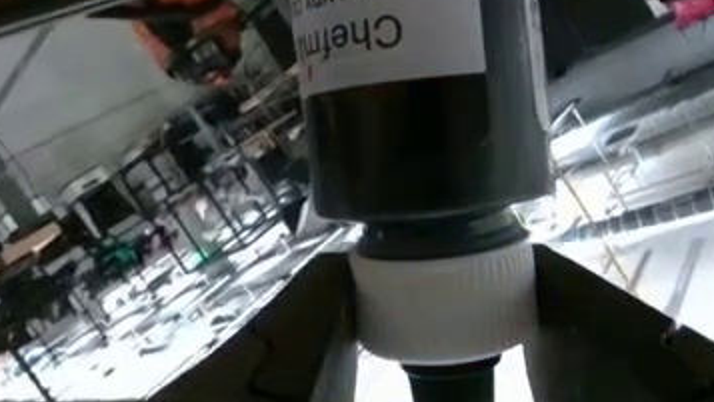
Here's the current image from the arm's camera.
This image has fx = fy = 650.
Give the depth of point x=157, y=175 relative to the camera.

around 15.9 feet

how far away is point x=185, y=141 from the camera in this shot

around 16.1 feet

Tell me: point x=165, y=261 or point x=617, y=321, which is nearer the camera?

point x=617, y=321

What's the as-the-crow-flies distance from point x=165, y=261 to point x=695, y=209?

around 12.2 feet

